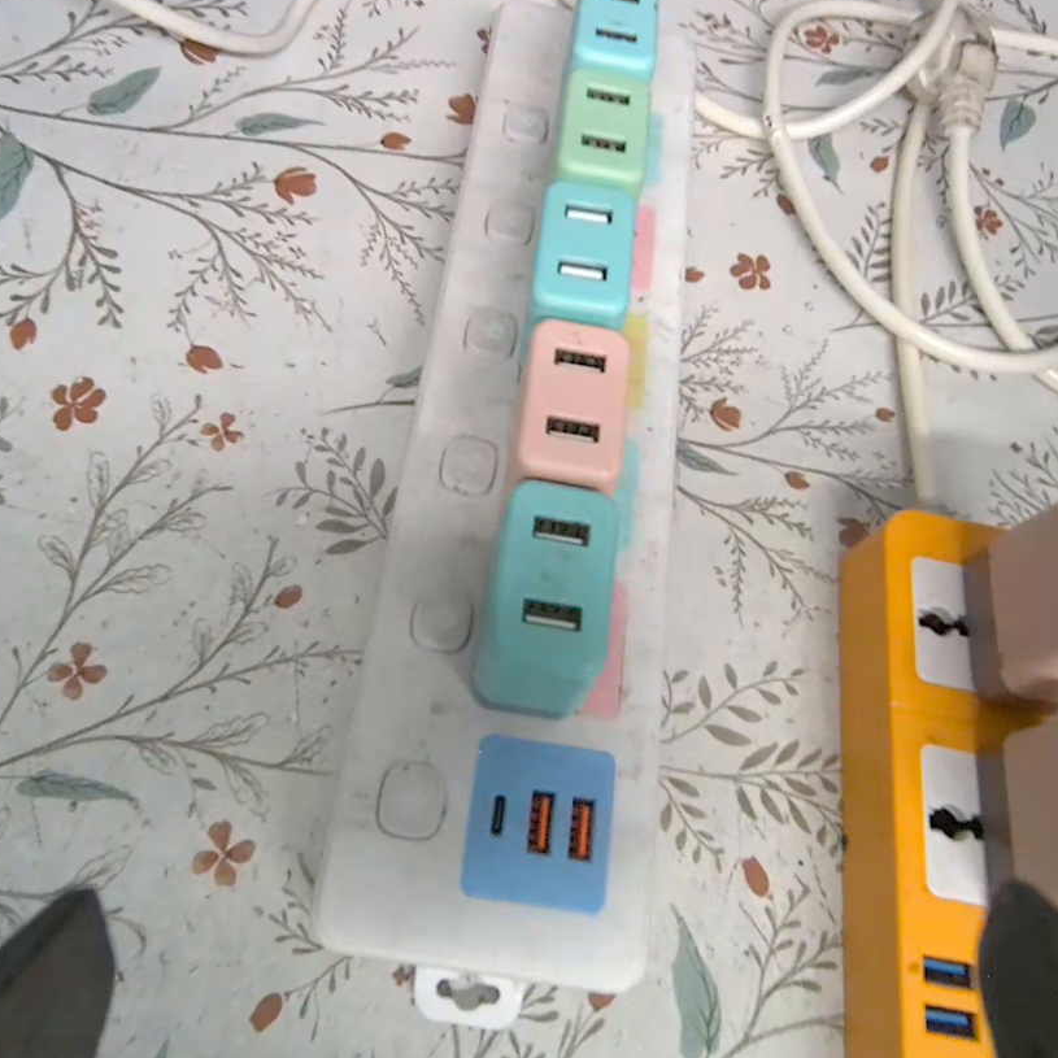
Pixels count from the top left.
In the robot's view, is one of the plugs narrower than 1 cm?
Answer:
no
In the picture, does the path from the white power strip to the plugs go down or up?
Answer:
up
